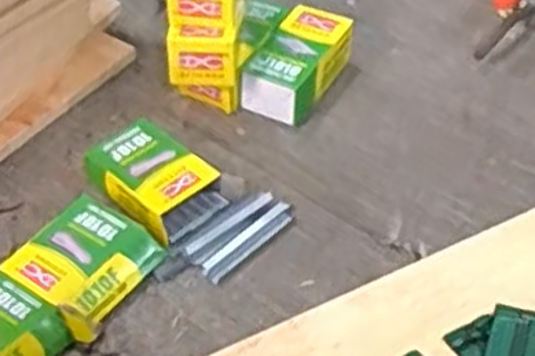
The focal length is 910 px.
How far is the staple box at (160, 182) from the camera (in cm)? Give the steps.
Endpoints: (84, 160), (220, 178)
True size ≈ 12.8 cm
Apparent size = √((220 − 84)² + (178 − 160)²) = 137 px
Distance from the camera = focal length × true size / apparent size = 910 × 12.8 / 137 = 85.0 cm
